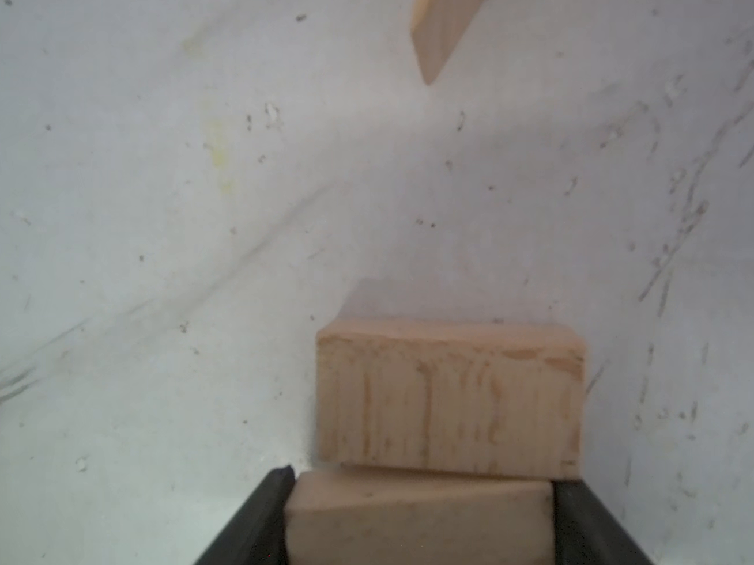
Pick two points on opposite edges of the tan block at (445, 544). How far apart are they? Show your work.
Actual size ≈ 5.7 cm
Edges: (286, 544), (554, 544)
Size in the image = 554 − 286 = 268 px
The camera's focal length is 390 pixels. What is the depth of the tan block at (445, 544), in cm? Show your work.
Depth = focal length × actual size ÷ size in the image = 390 × 5.7 ÷ 268 = 8.3 cm
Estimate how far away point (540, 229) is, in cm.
9.7
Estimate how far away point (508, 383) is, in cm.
8.5
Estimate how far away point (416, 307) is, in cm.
10.2
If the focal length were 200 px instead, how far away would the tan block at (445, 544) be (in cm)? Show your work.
Depth = focal length × actual size ÷ size in the image = 200 × 5.7 ÷ 268 = 4.3 cm
